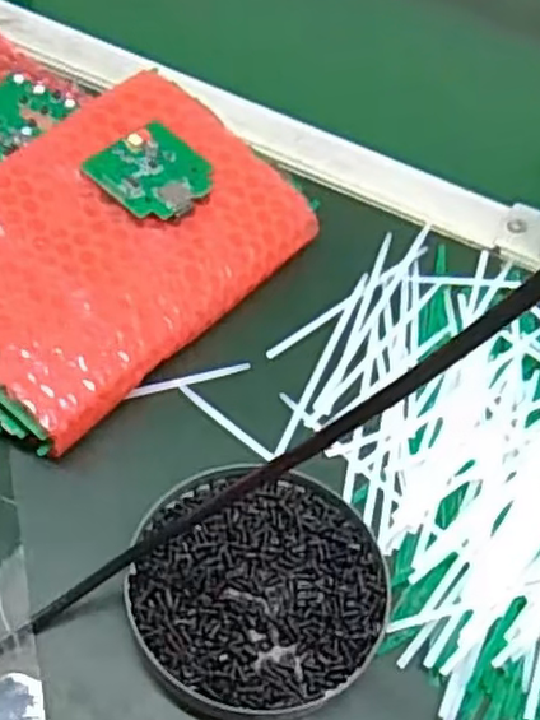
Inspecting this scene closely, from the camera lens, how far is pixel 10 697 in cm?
33.5

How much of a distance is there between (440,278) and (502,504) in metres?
0.147

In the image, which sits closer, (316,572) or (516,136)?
(316,572)

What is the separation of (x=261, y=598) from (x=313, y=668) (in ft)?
0.122

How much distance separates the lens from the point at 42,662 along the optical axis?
34.4cm

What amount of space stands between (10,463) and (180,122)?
212 millimetres

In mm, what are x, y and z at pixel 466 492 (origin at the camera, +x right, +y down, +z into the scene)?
(94, 65, 416)

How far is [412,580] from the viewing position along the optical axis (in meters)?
0.385

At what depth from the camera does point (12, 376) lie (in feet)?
1.279

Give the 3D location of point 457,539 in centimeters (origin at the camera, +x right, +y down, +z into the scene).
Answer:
(8.7, 8.4, 39.8)

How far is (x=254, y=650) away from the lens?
0.349 m

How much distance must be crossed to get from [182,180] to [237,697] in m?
0.267

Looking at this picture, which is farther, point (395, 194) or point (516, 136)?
point (516, 136)

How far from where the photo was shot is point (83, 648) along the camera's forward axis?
353mm

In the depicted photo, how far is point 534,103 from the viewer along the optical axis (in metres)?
0.712

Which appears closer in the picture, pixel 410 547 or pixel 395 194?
pixel 410 547

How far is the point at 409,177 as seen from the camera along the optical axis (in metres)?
0.561

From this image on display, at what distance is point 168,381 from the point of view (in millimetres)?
440

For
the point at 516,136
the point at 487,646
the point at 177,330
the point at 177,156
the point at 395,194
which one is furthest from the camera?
the point at 516,136

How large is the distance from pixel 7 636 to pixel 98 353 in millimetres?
138

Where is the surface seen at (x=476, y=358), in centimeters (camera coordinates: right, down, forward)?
(10.7, 0.1, 46.4)

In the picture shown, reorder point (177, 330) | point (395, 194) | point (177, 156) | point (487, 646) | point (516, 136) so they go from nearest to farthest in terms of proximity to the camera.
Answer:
point (487, 646) → point (177, 330) → point (177, 156) → point (395, 194) → point (516, 136)

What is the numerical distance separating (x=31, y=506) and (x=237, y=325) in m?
0.148
